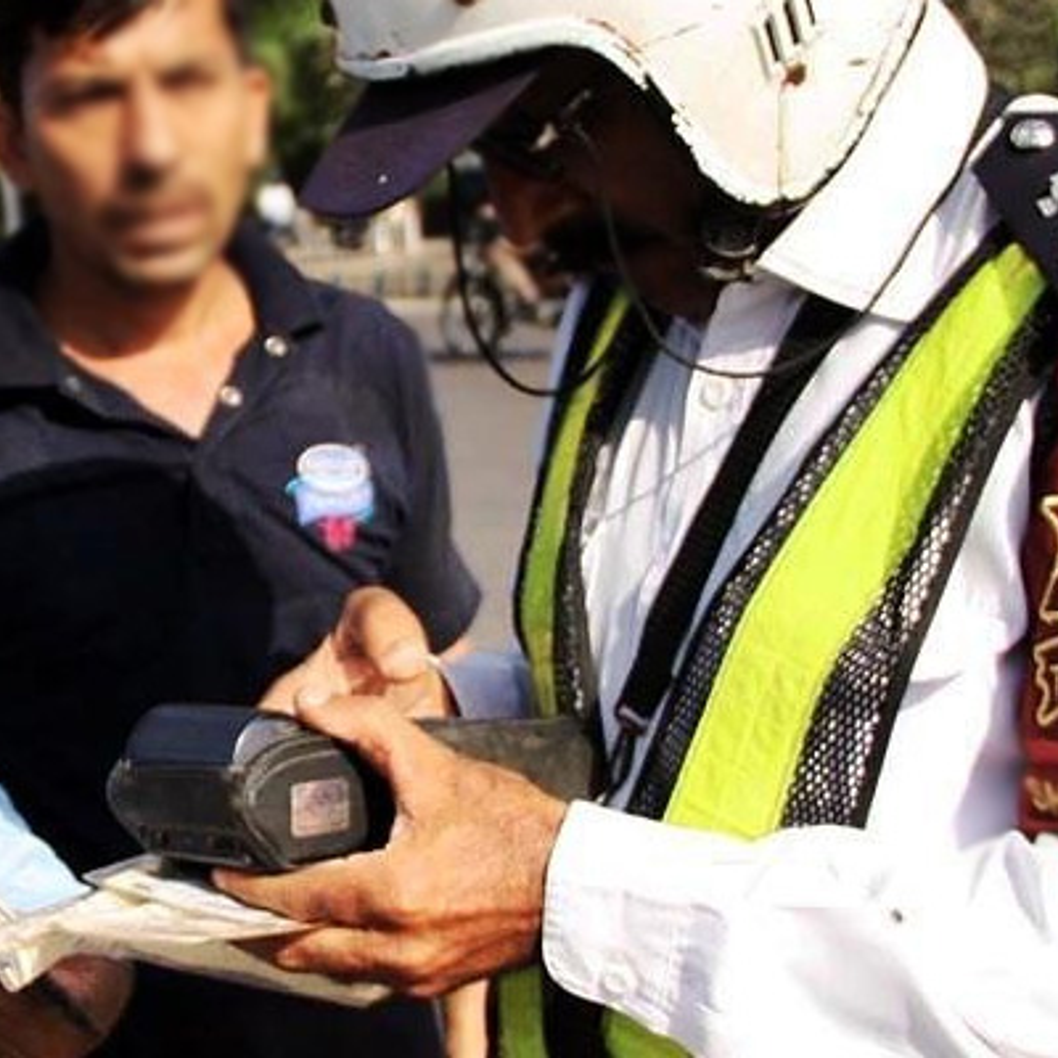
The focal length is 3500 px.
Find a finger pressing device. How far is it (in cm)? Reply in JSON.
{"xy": [294, 781], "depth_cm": 129.6}
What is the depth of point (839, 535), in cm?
134.6
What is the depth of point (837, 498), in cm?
135.4
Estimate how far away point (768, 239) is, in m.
1.43
